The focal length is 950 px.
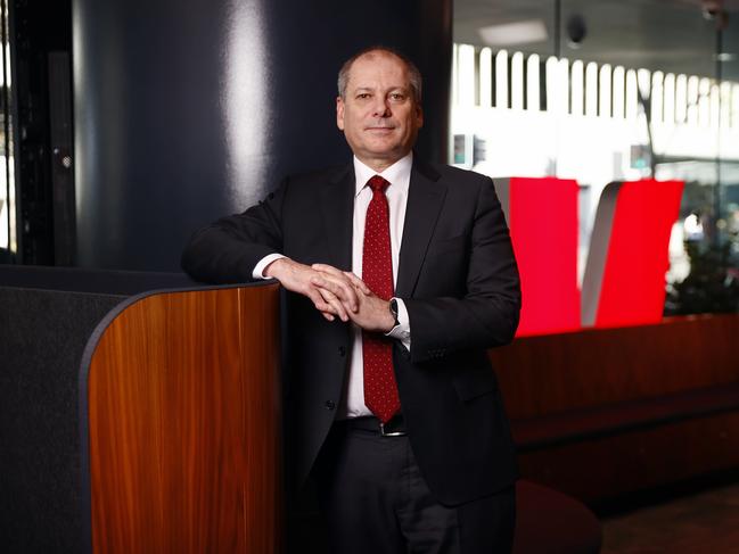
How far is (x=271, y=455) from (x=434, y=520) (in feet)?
1.29

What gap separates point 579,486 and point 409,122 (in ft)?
10.2

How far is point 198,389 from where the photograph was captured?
1.89 metres

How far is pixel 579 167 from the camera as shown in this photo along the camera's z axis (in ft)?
23.7

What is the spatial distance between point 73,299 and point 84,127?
139 centimetres

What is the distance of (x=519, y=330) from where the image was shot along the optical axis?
503 cm

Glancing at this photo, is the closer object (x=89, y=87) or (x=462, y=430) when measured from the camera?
(x=462, y=430)

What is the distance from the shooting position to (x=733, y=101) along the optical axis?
29.5ft

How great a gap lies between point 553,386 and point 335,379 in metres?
3.15

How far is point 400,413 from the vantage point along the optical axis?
6.97ft

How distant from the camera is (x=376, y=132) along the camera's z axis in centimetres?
213

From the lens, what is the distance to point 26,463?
80.0 inches

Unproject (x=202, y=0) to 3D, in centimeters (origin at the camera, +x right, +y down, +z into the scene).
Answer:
(-51, -85, 291)

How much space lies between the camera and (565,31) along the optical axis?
7.49m

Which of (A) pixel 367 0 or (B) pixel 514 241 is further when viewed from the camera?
(B) pixel 514 241

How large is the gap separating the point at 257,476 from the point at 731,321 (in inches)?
184

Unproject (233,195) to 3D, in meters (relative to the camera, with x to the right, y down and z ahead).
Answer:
(-0.42, -0.25, 2.95)

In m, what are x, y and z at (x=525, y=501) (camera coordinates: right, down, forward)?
(0.59, 0.85, 3.59)

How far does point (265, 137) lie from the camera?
2.93 meters

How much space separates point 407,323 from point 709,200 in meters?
7.51

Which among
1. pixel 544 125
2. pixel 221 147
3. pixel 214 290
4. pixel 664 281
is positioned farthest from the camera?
pixel 544 125

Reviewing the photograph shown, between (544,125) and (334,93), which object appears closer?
(334,93)

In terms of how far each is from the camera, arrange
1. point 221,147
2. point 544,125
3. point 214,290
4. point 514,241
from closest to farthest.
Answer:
point 214,290, point 221,147, point 514,241, point 544,125
